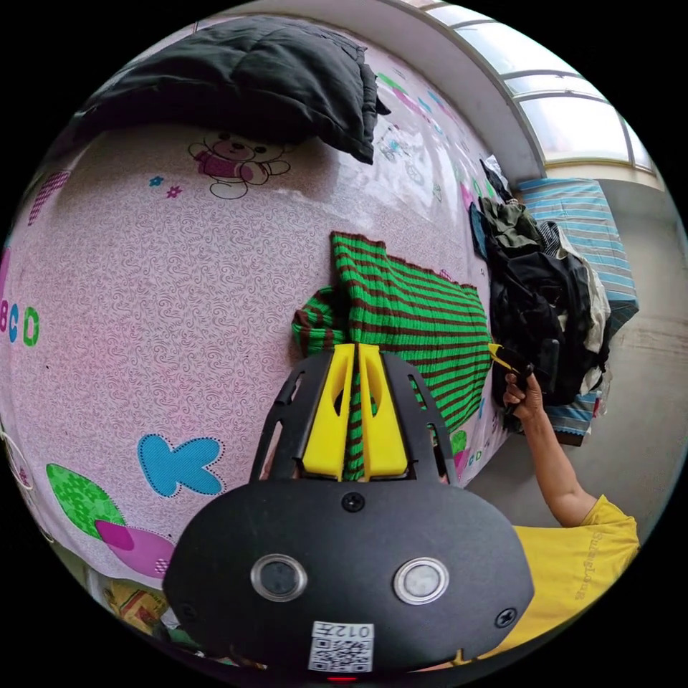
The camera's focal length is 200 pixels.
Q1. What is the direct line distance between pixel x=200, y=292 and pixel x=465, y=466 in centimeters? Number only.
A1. 86.1

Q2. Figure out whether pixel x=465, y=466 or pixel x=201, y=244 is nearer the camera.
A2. pixel x=201, y=244

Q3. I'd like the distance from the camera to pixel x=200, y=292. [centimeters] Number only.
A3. 16.4

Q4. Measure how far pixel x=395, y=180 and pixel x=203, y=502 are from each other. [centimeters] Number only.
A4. 60.1

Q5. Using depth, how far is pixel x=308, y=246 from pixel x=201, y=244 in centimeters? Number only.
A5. 12.3

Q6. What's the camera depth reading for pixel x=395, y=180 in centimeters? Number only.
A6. 30.7

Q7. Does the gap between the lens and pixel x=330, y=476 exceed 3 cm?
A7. yep

